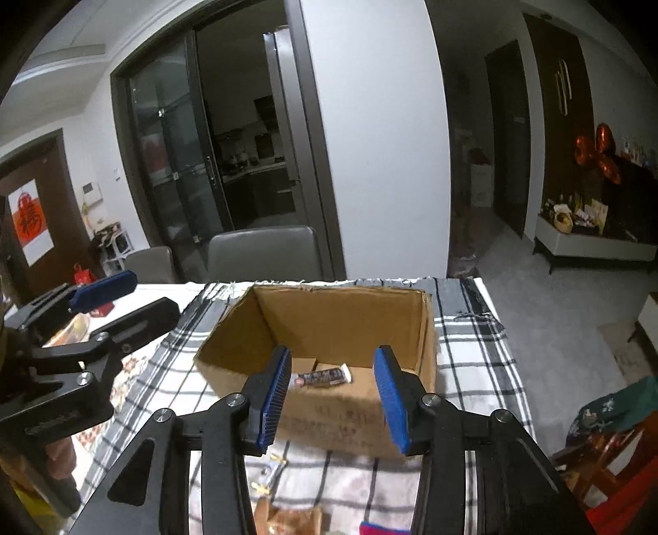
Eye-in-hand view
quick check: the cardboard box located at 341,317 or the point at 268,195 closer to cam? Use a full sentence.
Comparing the cardboard box located at 341,317 and the point at 268,195, the smaller distance from the camera belongs to the cardboard box located at 341,317.
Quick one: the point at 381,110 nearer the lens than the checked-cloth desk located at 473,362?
no
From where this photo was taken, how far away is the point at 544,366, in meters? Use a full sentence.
Along the camera's viewing axis, the point at 544,366 is 0.958 m out.
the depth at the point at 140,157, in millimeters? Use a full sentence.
Along the camera's viewing axis, the point at 140,157 is 1353 mm out.
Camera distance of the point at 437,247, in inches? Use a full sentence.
From the viewpoint of this photo, the point at 437,247 is 51.1 in away.
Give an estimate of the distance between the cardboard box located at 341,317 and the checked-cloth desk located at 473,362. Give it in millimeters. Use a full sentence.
The direct distance between the cardboard box located at 341,317 and the checked-cloth desk located at 473,362 works out to 225 mm.
